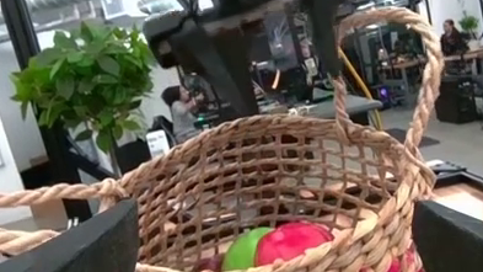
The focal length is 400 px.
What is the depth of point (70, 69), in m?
0.569
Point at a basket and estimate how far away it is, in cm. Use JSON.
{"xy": [274, 169], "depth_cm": 46.5}
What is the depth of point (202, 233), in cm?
43.6
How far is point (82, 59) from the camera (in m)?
0.565
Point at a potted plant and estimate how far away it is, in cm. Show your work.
Location: (85, 81)
Endpoints: (64, 124), (121, 28)
Apparent size = √((121 − 64)² + (124 − 28)²) = 112 px
Physical size ≈ 17.8 cm
Distance from the camera = focal length × physical size / apparent size = 400 × 17.8 / 112 = 63.6 cm
